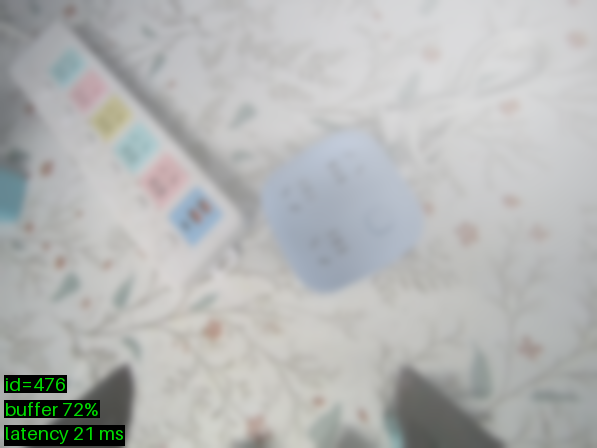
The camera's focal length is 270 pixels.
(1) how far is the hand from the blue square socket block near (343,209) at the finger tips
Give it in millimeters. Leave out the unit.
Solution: 127
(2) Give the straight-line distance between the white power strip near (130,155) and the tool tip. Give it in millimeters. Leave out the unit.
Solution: 211
